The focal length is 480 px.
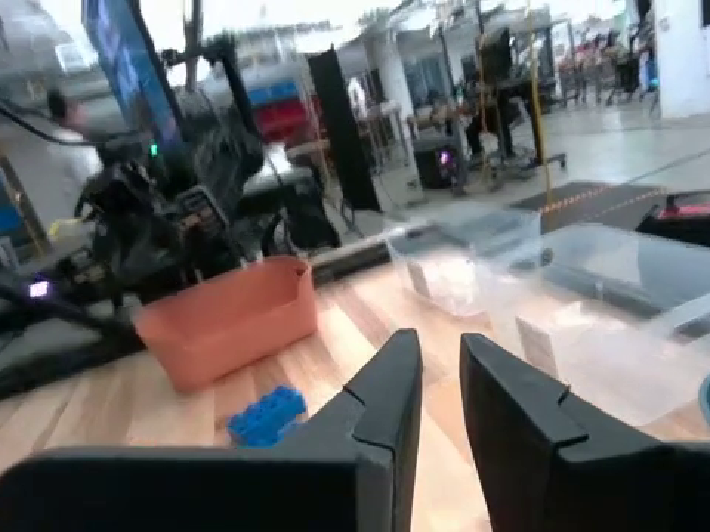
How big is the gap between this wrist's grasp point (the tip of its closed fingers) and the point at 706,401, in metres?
0.181

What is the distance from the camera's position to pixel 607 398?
313mm

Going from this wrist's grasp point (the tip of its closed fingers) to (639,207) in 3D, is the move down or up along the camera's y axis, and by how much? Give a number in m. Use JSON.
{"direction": "up", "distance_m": 0.394}

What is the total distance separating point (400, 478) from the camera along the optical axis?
65 mm

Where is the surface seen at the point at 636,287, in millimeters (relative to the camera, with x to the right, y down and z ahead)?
(264, 20, 429)

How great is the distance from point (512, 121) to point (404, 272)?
4.312 metres

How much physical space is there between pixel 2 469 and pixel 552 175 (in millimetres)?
4546

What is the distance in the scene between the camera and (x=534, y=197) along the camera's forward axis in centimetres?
378.8

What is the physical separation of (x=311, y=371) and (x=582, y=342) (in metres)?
0.297

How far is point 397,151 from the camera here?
4894 millimetres

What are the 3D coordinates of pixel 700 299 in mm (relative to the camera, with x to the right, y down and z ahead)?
(215, 21, 280)

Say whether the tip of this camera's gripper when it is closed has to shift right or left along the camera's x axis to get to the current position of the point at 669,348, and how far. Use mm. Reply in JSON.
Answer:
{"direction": "right", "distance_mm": 178}

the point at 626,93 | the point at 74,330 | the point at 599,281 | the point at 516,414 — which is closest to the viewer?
the point at 516,414

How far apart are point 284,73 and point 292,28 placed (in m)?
0.389

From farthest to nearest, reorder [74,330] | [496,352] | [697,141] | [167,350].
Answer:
1. [697,141]
2. [74,330]
3. [167,350]
4. [496,352]

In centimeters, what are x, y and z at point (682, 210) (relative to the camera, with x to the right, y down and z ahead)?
(127.1, -21.6, 176.0)

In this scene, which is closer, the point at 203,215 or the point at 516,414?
the point at 516,414

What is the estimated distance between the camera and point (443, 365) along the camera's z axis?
1.500 feet

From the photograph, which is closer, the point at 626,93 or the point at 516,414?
the point at 516,414

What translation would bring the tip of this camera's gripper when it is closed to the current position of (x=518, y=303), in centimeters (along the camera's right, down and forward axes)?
(14.1, 1.8, 35.9)

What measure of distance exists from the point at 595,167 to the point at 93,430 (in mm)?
4459

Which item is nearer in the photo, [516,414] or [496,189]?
[516,414]

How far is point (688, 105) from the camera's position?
14.786ft

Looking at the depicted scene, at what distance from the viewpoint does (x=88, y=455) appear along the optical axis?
38mm

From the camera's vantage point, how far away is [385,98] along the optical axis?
188.08 inches

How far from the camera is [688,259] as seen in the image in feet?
1.192

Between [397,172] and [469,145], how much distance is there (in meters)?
0.773
